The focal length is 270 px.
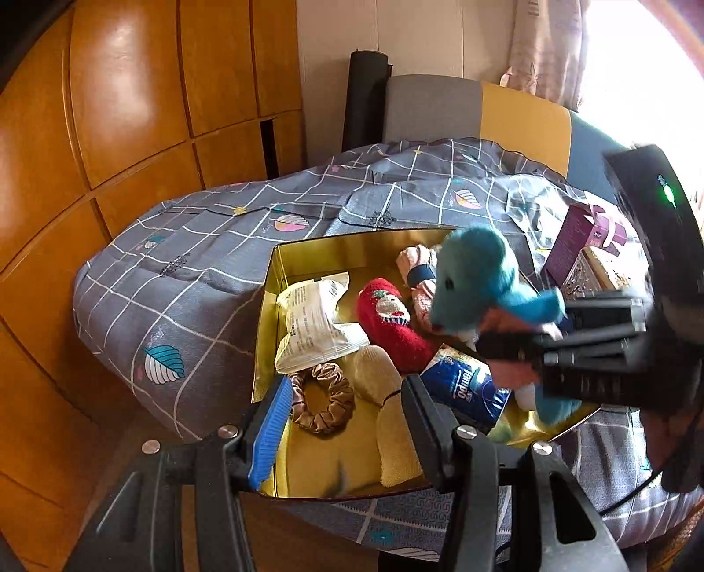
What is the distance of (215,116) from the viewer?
2.308 ft

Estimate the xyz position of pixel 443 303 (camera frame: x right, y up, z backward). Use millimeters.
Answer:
(64, 3, -171)

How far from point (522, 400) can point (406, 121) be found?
106.1 centimetres

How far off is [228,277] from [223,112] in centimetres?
80.9

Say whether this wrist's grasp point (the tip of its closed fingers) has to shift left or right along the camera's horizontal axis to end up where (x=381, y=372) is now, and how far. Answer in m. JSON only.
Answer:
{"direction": "right", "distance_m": 0.027}

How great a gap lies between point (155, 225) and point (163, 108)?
1.267ft

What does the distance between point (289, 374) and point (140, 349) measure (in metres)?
0.219

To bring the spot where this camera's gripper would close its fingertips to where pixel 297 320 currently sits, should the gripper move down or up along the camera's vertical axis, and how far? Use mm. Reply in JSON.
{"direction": "up", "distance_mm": 23}

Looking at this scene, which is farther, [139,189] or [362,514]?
[139,189]

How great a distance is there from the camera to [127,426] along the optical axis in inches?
23.99

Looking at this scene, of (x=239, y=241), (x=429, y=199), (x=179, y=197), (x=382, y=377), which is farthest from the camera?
(x=179, y=197)

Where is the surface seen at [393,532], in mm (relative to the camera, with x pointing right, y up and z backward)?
(37, -175, -155)

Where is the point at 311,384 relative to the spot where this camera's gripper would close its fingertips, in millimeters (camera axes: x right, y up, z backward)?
(-31, -35, -104)

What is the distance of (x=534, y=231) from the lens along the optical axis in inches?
17.45

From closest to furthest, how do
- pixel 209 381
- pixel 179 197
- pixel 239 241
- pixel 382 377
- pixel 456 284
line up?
pixel 456 284 → pixel 382 377 → pixel 209 381 → pixel 239 241 → pixel 179 197

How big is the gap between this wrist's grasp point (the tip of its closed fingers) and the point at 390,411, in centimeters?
6.2

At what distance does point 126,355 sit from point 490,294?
412 millimetres

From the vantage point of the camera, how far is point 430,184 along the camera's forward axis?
50.3cm

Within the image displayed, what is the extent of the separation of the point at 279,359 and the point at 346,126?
117.6cm

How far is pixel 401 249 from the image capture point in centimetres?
34.8

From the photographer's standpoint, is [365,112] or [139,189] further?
[365,112]

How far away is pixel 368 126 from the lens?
38.17 inches

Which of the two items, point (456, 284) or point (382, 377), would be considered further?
point (382, 377)

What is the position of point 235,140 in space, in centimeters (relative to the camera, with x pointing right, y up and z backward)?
(-42.9, 65.0, -84.1)

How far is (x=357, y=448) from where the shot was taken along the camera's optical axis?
0.648 ft

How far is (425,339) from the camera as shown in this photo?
0.782ft

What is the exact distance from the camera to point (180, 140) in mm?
617
